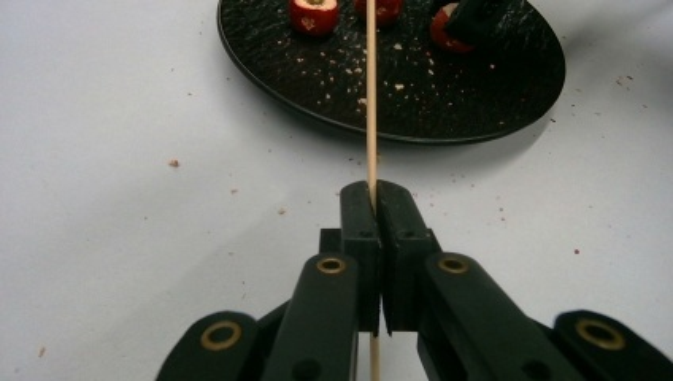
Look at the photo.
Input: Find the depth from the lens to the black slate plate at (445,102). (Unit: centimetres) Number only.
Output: 18.6
